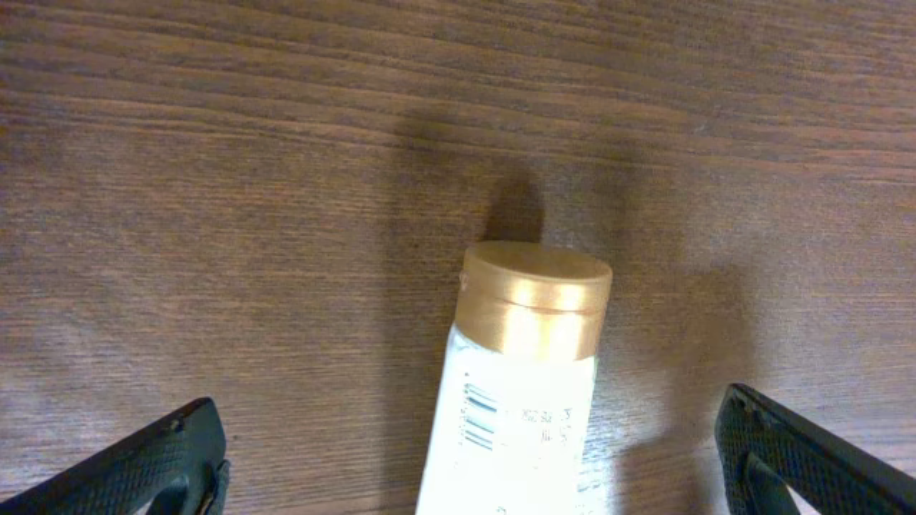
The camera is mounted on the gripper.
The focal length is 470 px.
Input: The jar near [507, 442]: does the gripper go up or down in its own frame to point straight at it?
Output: Down.
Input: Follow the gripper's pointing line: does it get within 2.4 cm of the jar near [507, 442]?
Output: nope
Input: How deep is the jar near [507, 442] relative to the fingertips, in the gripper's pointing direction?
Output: 3.4 cm.
